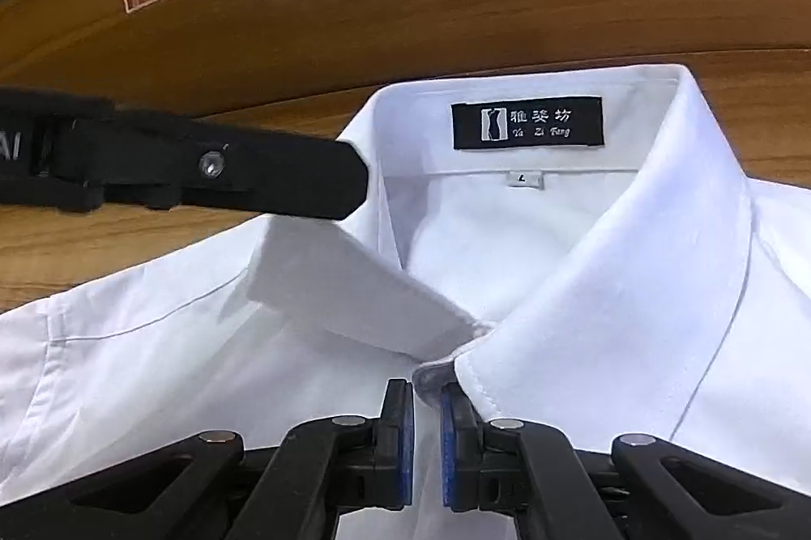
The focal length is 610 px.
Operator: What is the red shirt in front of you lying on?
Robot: The shirt is actually white, and it is lying on a brown wood-grain surface.
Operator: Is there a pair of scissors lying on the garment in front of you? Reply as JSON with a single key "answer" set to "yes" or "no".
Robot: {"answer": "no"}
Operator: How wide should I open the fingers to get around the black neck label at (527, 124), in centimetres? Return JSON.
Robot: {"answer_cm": 1.6}
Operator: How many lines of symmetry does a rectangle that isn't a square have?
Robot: A rectangle that isn't a square has two lines of symmetry.
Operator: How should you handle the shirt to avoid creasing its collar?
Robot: Grip gently and avoid crushing the collar.
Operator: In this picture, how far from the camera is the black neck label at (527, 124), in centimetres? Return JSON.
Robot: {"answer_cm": 19.2}
